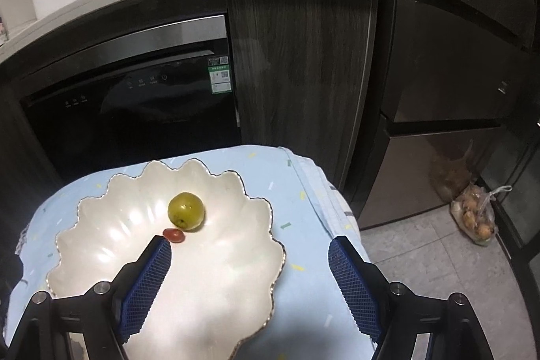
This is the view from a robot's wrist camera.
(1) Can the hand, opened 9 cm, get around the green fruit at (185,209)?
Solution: yes
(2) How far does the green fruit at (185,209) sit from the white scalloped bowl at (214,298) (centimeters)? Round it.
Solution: That's roughly 11 cm.
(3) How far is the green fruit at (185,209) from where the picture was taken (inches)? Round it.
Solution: Close to 11 in.
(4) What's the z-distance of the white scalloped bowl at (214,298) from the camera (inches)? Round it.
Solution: Maybe 10 in.
